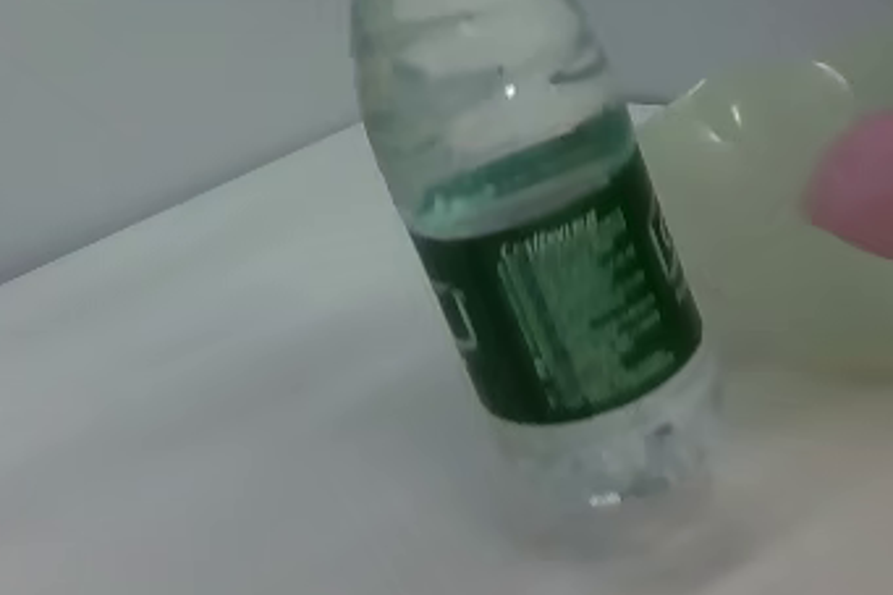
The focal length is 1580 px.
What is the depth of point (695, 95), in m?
0.58
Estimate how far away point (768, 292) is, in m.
0.46
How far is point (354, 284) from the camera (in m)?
0.68
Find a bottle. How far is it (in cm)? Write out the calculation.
Pixel: (493, 111)
Endpoints: (394, 201), (622, 102)
Size in the image = √((622 - 394)² + (201 - 102)²) = 249 px
Actual size ≈ 6.1 cm
Depth = focal length × actual size / size in the image = 1580 × 6.1 / 249 = 38.7 cm
